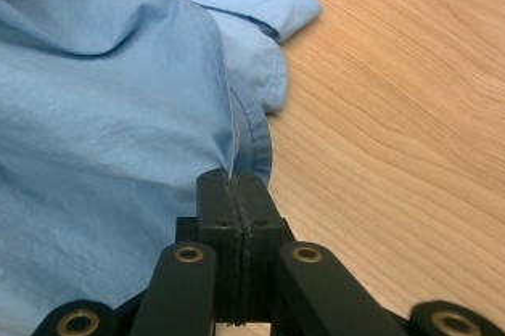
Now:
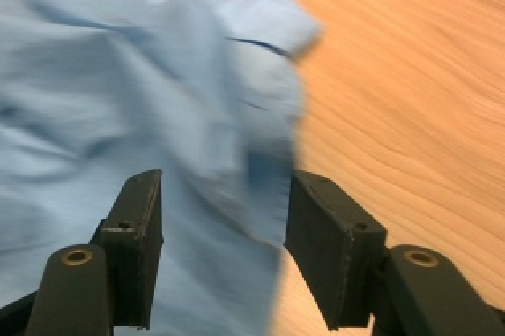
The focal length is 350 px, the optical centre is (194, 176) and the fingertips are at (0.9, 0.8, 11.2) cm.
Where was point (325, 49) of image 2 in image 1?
[323, 21]
